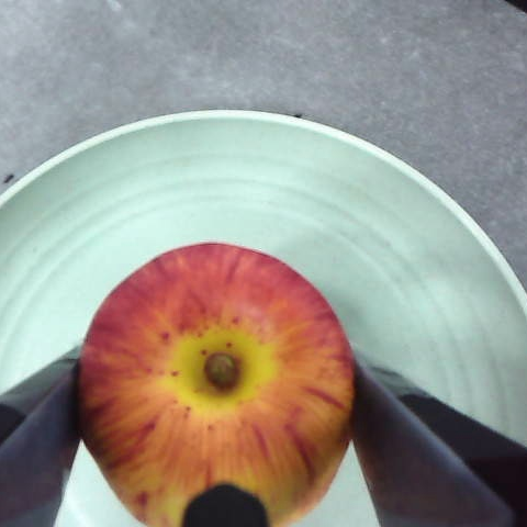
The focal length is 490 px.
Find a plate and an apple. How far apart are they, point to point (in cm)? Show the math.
Plate: at (426, 296), depth ~ 17.0 cm
Apple: at (216, 361), depth ~ 10.8 cm
Difference across the image ~ 7.2 cm
Depth difference = 17.0 - 10.8 = 6.2 cm
Straight-line distance = sqrt(difference across the image**2 + depth difference**2) = sqrt(7.2**2 + 6.2**2) = 9.5 cm
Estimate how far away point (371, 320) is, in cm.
17.5
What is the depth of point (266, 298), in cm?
11.4
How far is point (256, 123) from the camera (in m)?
0.180
